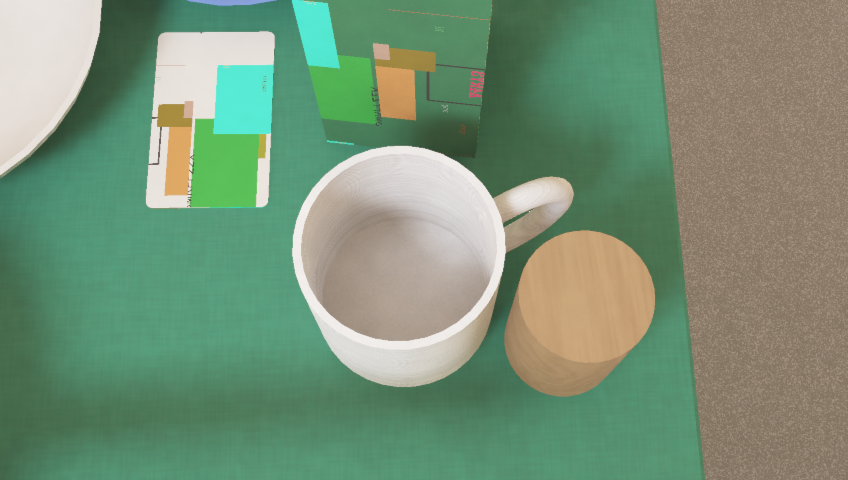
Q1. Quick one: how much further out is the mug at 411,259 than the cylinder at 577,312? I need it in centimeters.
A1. 8.2

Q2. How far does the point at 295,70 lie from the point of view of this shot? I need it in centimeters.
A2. 48.0

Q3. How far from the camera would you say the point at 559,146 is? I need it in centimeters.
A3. 46.8

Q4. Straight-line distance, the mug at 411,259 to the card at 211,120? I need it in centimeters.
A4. 11.2

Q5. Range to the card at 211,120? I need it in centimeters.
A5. 47.2

